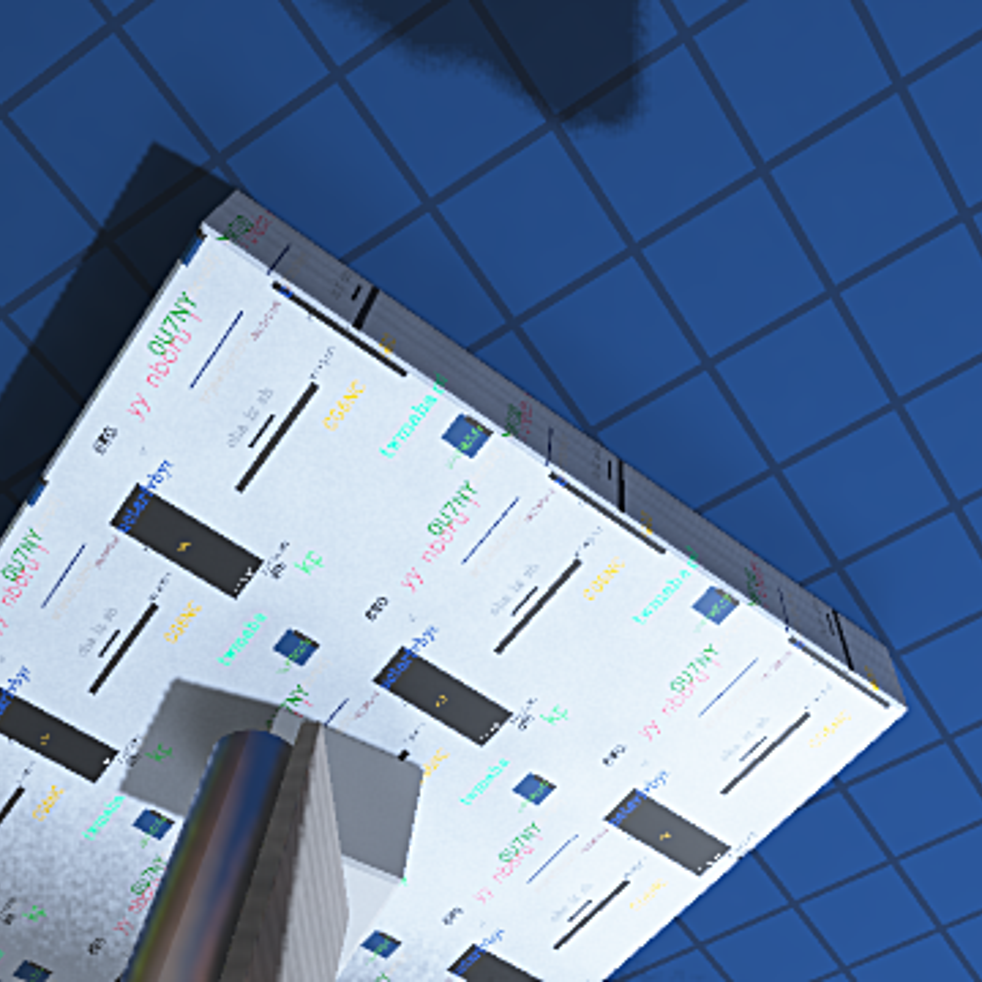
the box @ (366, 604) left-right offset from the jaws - Left by 6 cm.
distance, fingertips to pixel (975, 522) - 14 cm.
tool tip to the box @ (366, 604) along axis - 10 cm.
